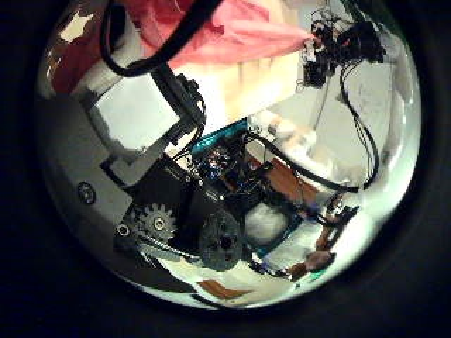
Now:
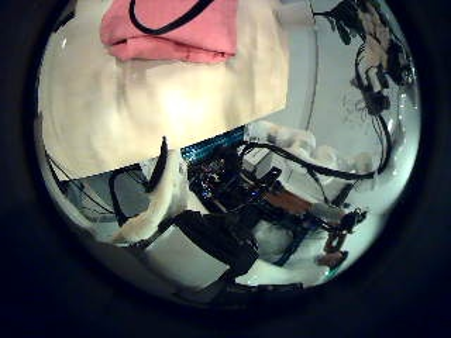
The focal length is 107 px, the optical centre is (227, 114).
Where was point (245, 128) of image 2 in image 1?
[248, 119]
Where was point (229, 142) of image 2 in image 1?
[232, 132]
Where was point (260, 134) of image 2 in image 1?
[262, 124]
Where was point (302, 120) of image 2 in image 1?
[315, 105]
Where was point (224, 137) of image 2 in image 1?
[228, 128]
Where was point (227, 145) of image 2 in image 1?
[230, 135]
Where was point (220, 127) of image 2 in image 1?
[220, 122]
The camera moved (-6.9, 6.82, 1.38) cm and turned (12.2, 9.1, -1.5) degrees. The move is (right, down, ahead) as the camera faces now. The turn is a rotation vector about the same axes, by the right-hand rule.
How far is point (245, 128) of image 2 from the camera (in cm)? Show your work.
Same point in image 1: (248, 119)
Lens distortion: small
With the camera's turn undone = (248, 119) rotated by (-12.2, -9.1, 1.5) degrees = (231, 142)
Disparity in x = 231 - 245 = -14 px
Pixels from centre = 231 - 227 = 4 px
Depth = (focal length * move right - pixels from centre * move ahead) / disparity = (107 * (-6.9) - 4 * 1.38) / (-14) = (-738.3 - 5.52) / (-14) = -743.82 / (-14) = 53.1 cm
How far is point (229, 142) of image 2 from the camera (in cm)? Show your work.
Same point in image 1: (232, 132)
Lens distortion: small
With the camera's turn undone = (232, 132) rotated by (-12.2, -9.1, 1.5) degrees = (214, 157)
Disparity in x = 214 - 229 = -15 px
Pixels from centre = 214 - 227 = -13 px
Depth = (focal length * move right - pixels from centre * move ahead) / disparity = (107 * (-6.9) - (-13) * 1.38) / (-15) = (-738.3 - (-17.94)) / (-15) = -720.36 / (-15) = 48.0 cm
